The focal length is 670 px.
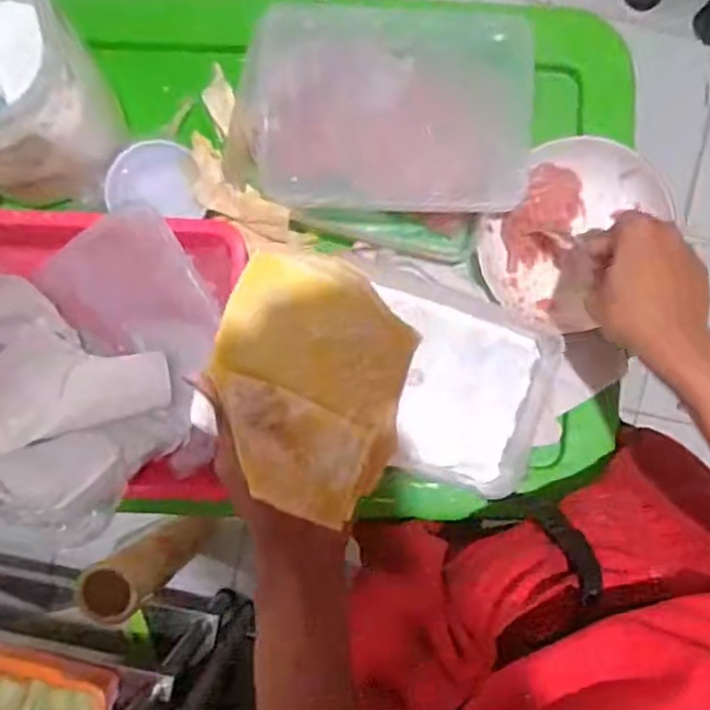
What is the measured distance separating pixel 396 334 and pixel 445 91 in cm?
29.2

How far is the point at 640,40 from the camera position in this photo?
1618mm

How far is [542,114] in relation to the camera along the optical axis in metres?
0.672

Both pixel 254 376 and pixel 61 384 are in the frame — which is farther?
pixel 61 384

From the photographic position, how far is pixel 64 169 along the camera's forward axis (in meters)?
0.600

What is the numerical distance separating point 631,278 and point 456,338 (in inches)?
8.07

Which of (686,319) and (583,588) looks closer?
(583,588)

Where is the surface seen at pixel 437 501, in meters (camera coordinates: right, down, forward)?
(0.082, 0.147, 0.648)

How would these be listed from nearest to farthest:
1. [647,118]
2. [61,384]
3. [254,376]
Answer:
[254,376]
[61,384]
[647,118]

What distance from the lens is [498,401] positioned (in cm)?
65.4

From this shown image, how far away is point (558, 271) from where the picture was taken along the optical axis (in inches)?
25.62

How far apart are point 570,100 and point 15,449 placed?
583 mm

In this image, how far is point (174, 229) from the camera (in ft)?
1.830

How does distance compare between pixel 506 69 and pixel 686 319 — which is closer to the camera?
pixel 686 319

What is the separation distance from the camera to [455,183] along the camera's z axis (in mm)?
609

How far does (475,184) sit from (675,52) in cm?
129.6

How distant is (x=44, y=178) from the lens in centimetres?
59.7

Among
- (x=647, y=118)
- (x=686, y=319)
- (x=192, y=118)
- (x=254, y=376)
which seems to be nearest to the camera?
(x=254, y=376)

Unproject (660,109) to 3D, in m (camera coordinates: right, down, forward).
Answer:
(0.752, -0.594, 1.665)

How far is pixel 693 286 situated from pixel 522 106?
0.232 meters

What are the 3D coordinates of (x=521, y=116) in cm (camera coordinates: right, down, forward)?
(14.9, -20.7, 61.0)

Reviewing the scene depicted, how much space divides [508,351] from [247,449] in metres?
0.344

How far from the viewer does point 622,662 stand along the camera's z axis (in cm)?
32.9
